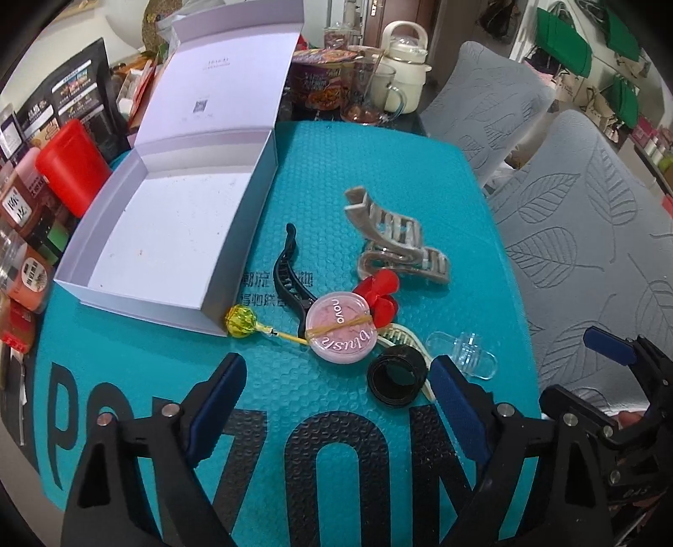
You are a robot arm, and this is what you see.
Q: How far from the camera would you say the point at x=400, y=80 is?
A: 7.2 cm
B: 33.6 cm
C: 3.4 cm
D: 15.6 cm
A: B
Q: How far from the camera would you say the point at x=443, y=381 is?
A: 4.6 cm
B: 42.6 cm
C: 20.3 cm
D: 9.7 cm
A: D
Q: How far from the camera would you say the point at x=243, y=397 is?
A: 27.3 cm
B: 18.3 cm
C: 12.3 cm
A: B
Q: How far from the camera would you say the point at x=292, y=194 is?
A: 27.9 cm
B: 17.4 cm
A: A
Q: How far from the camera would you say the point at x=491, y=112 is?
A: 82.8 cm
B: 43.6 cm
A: B
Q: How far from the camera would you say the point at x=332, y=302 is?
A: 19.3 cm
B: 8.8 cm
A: A
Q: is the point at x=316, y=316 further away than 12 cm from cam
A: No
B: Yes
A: B
